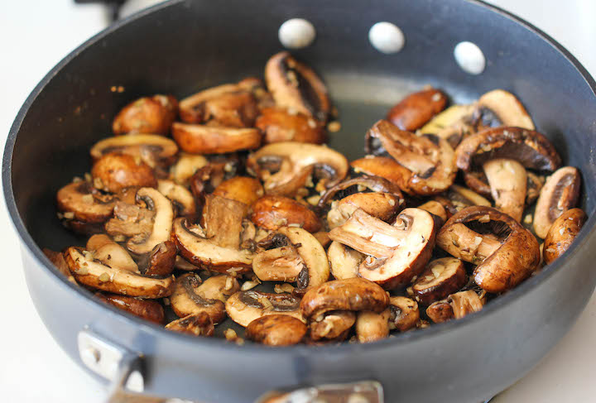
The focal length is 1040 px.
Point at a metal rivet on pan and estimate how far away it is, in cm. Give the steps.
Position in the image: (386, 37)
Edge pixels: (368, 31), (403, 45)
Size in the image = √((403 - 368)² + (45 - 31)²) = 38 px
Physical size ≈ 2.0 cm
Distance from the camera = focal length × physical size / size in the image = 1040 × 2.0 / 38 = 54.7 cm
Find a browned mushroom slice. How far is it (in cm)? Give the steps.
Position in the image: (114, 277)
Edge pixels: (64, 259), (169, 294)
Size in the image = √((169 - 64)² + (294 - 259)²) = 111 px
Physical size ≈ 4.5 cm
Distance from the camera = focal length × physical size / size in the image = 1040 × 4.5 / 111 = 42.2 cm
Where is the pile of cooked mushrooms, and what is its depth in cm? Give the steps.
Position in the image: (314, 213)
Edge pixels: (62, 222), (575, 201)
Size in the image = √((575 - 62)² + (222 - 201)²) = 513 px
Physical size ≈ 22.8 cm
Distance from the camera = focal length × physical size / size in the image = 1040 × 22.8 / 513 = 46.2 cm
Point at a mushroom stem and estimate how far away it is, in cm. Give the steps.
Position in the image: (507, 185)
Edge pixels: (498, 158), (518, 222)
Size in the image = √((518 - 498)² + (222 - 158)²) = 67 px
Physical size ≈ 3.1 cm
Distance from the camera = focal length × physical size / size in the image = 1040 × 3.1 / 67 = 48.1 cm
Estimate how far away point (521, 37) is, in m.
0.50
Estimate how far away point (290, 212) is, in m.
0.46
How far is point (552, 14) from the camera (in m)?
0.59
